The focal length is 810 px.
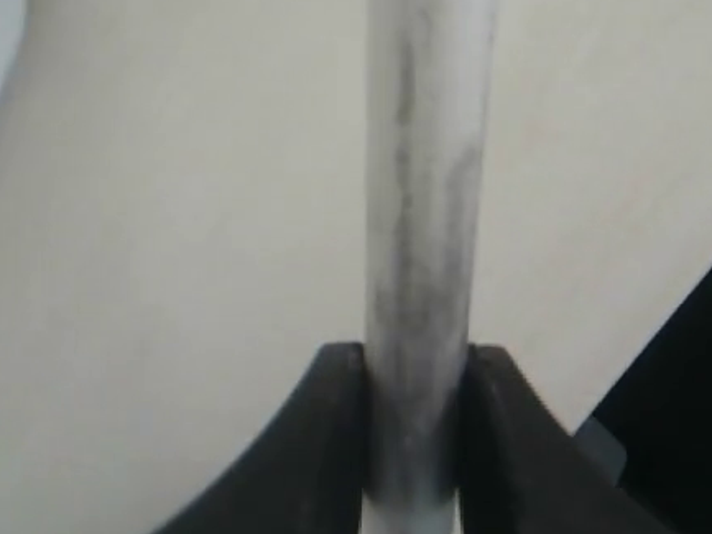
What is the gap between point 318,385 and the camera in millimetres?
103

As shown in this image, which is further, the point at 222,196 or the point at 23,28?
the point at 222,196

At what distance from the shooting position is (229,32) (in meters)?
0.183

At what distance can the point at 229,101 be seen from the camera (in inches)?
7.48

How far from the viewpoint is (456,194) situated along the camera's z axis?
0.301 ft

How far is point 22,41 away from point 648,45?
5.84 inches

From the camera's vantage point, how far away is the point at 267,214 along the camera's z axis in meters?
0.205

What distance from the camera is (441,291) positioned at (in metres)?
0.098

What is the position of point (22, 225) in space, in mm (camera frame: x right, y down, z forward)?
(-78, -10, 197)

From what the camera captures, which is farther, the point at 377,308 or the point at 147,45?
the point at 147,45

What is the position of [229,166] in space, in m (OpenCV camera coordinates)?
(-0.031, -0.024, 0.198)

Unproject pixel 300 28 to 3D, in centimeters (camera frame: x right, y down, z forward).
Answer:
(-1.3, -5.5, 18.4)

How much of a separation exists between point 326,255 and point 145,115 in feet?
0.188

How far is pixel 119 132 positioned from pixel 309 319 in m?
0.070

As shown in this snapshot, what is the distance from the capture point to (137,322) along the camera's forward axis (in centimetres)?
21.4

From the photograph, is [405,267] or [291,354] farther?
[291,354]

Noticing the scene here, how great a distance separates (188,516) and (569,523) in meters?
0.034

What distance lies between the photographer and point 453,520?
0.387 ft

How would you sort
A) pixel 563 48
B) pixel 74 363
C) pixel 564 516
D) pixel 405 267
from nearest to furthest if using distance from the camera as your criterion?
pixel 564 516, pixel 405 267, pixel 563 48, pixel 74 363

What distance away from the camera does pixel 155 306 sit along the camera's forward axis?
0.698 ft

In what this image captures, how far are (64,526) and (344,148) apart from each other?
13.3 centimetres

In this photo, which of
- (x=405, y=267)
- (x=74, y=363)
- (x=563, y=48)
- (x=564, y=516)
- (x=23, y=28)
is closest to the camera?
(x=564, y=516)

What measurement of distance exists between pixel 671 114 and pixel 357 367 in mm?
142
